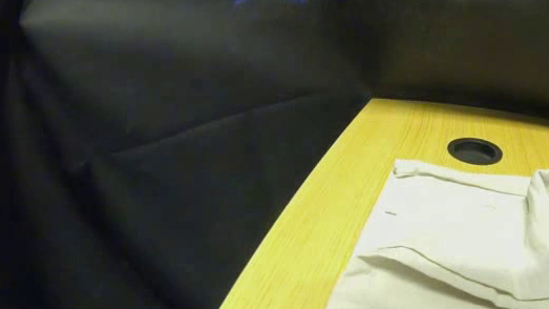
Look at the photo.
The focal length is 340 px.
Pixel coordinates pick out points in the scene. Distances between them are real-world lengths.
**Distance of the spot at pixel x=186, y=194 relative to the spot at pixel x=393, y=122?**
29.1cm

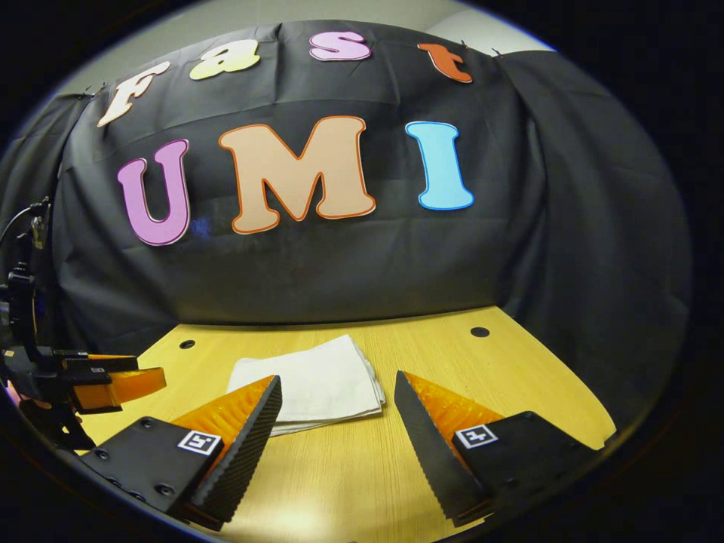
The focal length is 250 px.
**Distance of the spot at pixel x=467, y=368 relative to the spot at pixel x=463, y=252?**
35.6cm

